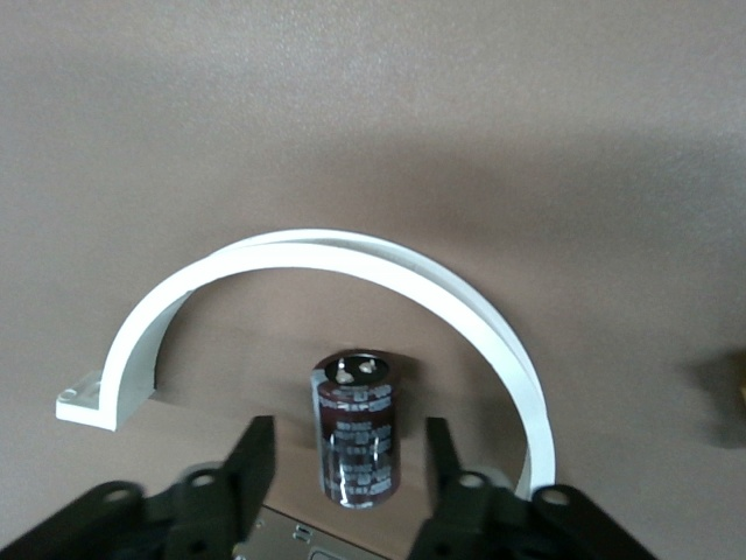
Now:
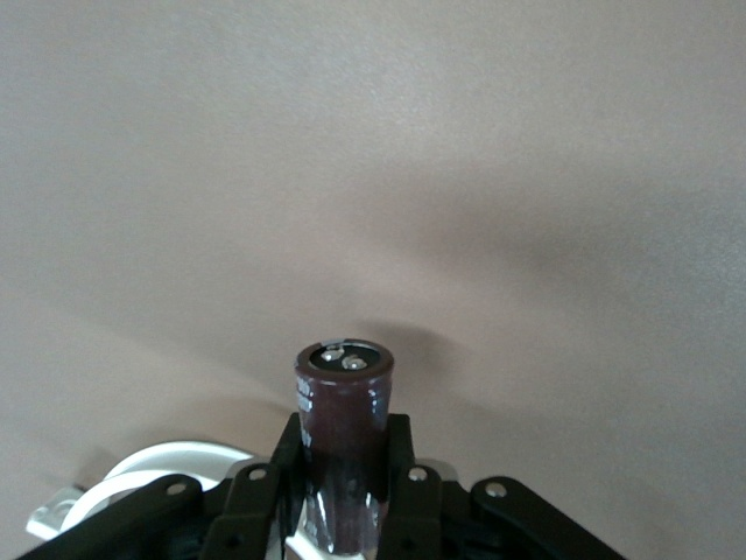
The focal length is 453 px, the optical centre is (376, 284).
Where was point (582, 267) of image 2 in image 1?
out of view
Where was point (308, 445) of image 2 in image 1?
on the gripper
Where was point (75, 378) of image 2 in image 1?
[67, 202]
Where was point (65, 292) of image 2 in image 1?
[19, 67]
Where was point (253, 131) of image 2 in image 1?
out of view
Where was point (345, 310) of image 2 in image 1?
out of view
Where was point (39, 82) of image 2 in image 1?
out of view
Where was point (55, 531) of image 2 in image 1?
[91, 411]
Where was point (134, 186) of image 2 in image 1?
out of view
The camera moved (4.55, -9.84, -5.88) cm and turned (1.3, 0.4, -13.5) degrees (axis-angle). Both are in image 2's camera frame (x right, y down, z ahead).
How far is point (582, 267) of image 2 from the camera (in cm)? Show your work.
In image 1: out of view, so can't triangulate
Depth ≈ 15.6 cm
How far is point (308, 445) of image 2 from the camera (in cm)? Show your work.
In image 1: it moves with the camera, so can't triangulate
Depth ≈ 13.3 cm
